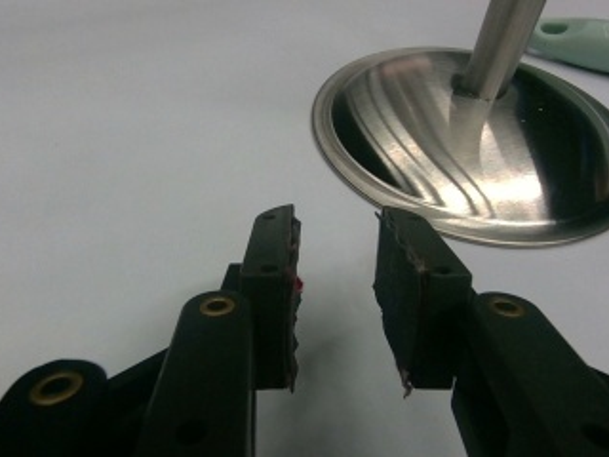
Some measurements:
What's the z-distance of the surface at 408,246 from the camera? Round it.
Estimated at 3 in.
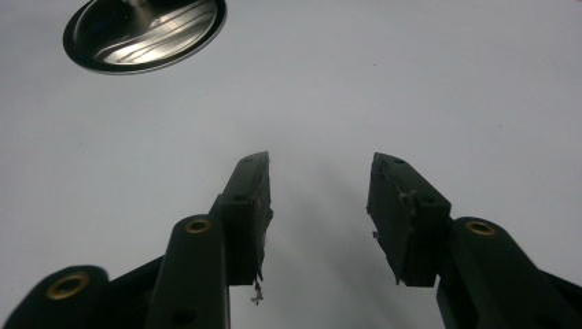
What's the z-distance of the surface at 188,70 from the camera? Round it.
Estimated at 9 in.
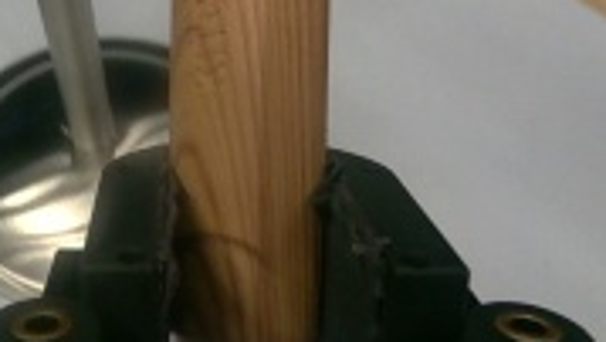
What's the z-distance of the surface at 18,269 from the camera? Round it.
Estimated at 11 in.
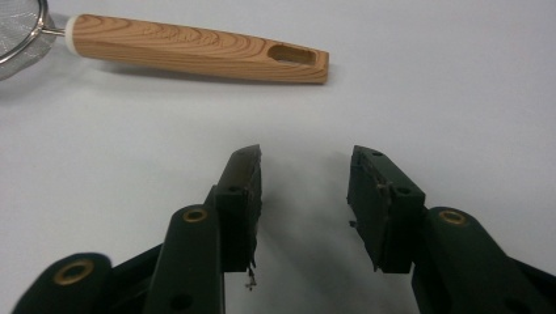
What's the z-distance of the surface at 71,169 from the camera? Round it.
Estimated at 5 in.
